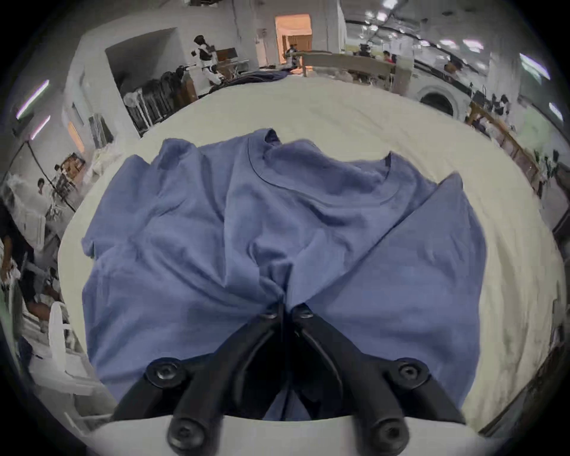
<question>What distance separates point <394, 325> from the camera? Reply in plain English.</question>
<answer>Somewhere near 11.8 centimeters.</answer>
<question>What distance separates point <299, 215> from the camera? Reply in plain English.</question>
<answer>Looks like 16.0 centimeters.</answer>
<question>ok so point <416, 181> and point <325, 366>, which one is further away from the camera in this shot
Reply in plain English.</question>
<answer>Point <416, 181>, I'd say.</answer>
